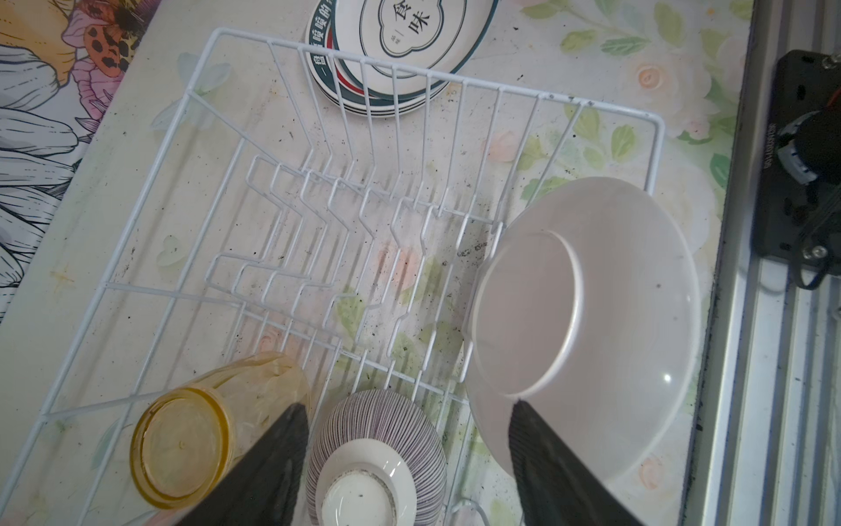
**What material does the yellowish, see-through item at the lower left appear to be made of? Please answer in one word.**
Glass

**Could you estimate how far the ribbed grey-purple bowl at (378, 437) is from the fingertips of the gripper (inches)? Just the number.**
5.3

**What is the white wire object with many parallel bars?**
It is a dish rack.

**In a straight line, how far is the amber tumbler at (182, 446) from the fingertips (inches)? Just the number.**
6.7

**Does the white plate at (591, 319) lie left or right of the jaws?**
right

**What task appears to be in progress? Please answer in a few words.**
Arranging or removing dishes

